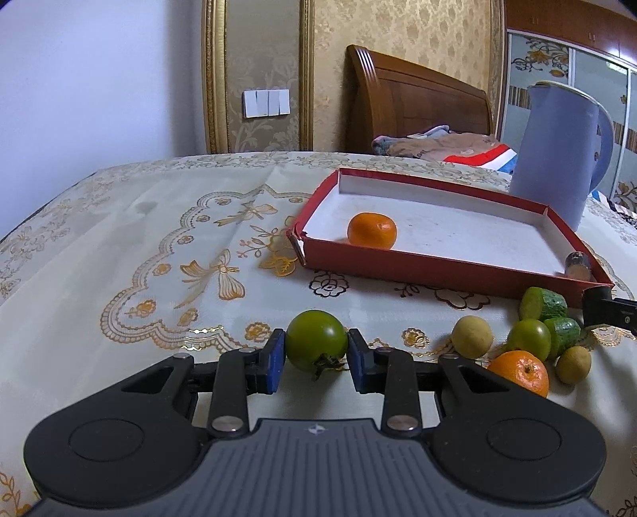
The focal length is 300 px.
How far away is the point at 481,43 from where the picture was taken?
172.4cm

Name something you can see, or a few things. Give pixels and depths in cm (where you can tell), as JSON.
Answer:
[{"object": "tablecloth", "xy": [159, 247], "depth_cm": 27.9}, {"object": "green tomato", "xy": [317, 345], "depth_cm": 13.7}, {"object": "yellowish round fruit", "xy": [472, 336], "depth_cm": 16.5}, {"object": "orange", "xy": [522, 373], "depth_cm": 12.5}, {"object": "small yellow-green fruit", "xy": [573, 364]}]

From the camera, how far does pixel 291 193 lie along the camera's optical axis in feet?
1.308

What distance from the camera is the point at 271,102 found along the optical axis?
2.849 feet

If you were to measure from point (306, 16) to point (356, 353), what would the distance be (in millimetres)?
1108

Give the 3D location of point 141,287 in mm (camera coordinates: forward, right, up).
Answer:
(225, -150, -19)

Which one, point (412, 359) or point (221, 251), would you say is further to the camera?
point (221, 251)

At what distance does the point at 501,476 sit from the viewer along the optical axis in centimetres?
3.8

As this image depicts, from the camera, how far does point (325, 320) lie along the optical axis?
143mm

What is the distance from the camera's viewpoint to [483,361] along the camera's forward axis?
0.172 meters

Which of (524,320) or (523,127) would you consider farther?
(523,127)

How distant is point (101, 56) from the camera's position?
0.506 m

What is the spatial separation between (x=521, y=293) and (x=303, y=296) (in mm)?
188

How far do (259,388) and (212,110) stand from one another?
861 millimetres

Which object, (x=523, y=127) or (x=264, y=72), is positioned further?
(x=523, y=127)

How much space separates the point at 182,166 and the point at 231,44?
0.478m

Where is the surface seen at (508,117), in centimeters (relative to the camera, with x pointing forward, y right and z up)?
(265.8, 227.1, 174.1)

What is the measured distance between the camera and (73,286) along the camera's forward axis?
0.710 ft
